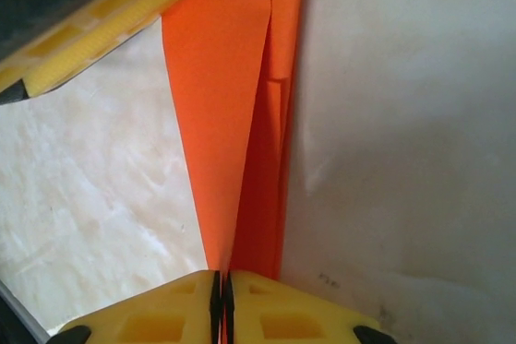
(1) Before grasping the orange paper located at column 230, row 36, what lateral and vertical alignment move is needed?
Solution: Right by 0.002 metres, up by 0.059 metres
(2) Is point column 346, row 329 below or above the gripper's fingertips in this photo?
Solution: Below
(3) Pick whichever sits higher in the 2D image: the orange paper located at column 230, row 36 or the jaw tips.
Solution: The orange paper located at column 230, row 36
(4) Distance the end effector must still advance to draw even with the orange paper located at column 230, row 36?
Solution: 0.022 metres
